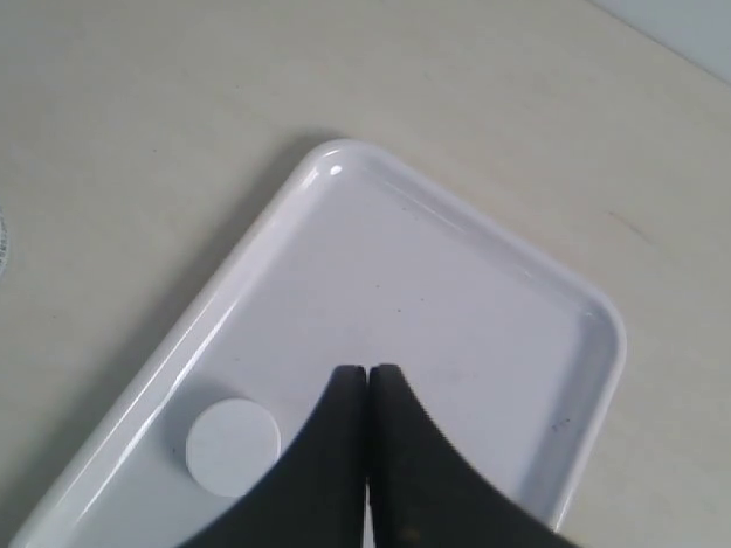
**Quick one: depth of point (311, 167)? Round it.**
30 centimetres from the camera.

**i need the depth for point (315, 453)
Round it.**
Around 8 centimetres.

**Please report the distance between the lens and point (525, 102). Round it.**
Depth: 35 centimetres.

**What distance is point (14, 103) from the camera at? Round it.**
It's 28 centimetres away.

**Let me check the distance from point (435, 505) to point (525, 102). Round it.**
~32 centimetres

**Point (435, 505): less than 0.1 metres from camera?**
yes

